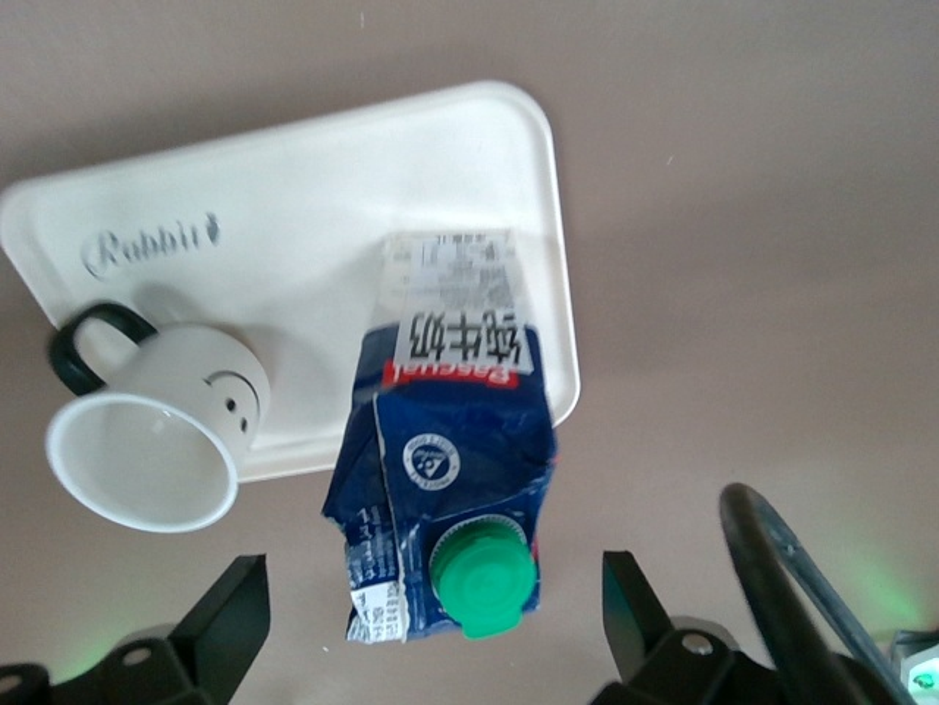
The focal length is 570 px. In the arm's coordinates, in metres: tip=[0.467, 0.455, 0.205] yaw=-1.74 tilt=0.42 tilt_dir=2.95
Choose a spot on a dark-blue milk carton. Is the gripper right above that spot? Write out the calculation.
Dark-blue milk carton: at (448, 470)
Where the gripper would land: (435, 561)
Error right in the image ≈ 0.004 m
Error up in the image ≈ 0.020 m
Image right, in the arm's axes = (cos(yaw), sin(yaw)) = (cos(-1.74), sin(-1.74)) = (-0.168, -0.986)
Image up, in the arm's axes = (-sin(yaw), cos(yaw)) = (0.986, -0.168)
Move = error right × image right + error up × image up = 0.004 × (-0.168, -0.986) + 0.020 × (0.986, -0.168) = (0.019, -0.007) m
Target = tip + move = (0.467, 0.455) + (0.019, -0.007) = (0.486, 0.448) m
Distance to move = √(0.019² + (-0.007)²) = 0.02025 m
Lined up (within 0.02 m)? 0.02025 ≥ 0.02, so no
